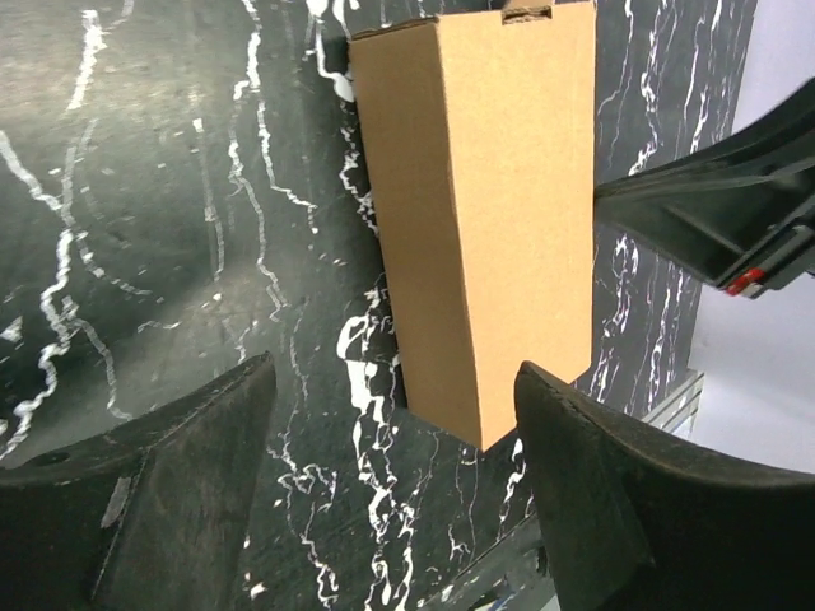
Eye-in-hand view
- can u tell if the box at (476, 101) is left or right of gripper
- Right.
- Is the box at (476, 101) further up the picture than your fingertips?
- Yes.
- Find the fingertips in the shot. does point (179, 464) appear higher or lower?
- Lower.
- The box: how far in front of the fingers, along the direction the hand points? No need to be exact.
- 3 inches.
